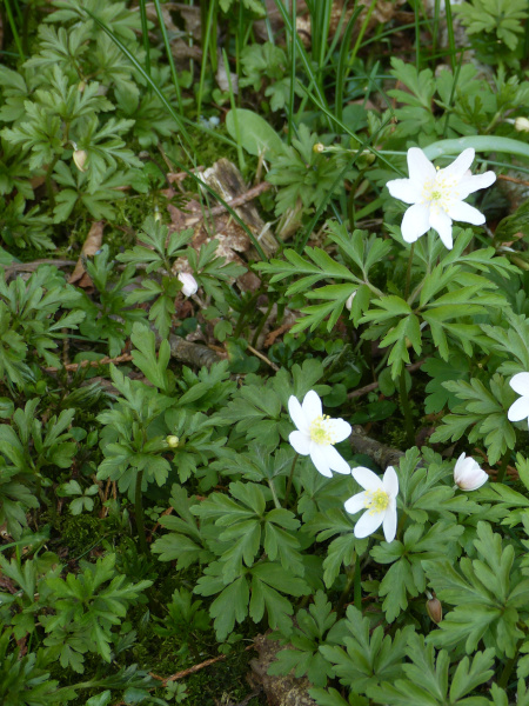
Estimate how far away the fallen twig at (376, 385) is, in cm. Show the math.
Edge pixels: (347, 397), (425, 361)
Physical size ≈ 3.7 cm
Size in pixels = √((425 − 347)² + (397 − 361)²) = 86 px
Focal length ≈ 2970 px
Depth = focal length × physical size / size in pixels = 2970 × 3.7 / 86 = 127.8 cm
